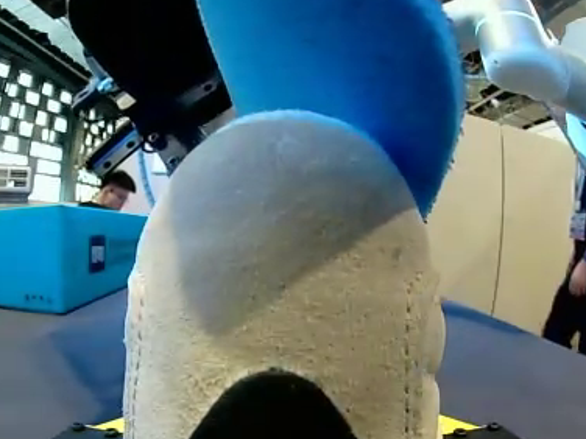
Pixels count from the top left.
| the spot at pixel x=278, y=305 camera depth | 0.06 metres |
| real distance the spot at pixel x=290, y=246 to the spot at pixel x=499, y=195 | 2.62 metres |
| the spot at pixel x=499, y=195 range from camera | 2.16 metres |
| d(the spot at pixel x=516, y=299, the spot at pixel x=469, y=246) | 0.63 metres |
| nearest pick (the spot at pixel x=290, y=246, the spot at pixel x=490, y=240) | The spot at pixel x=290, y=246 |
| depth to the spot at pixel x=516, y=299 | 2.11 metres |
| the spot at pixel x=469, y=246 camera distance | 2.14 metres |
| depth reading for the spot at pixel x=307, y=139 | 0.07 metres |
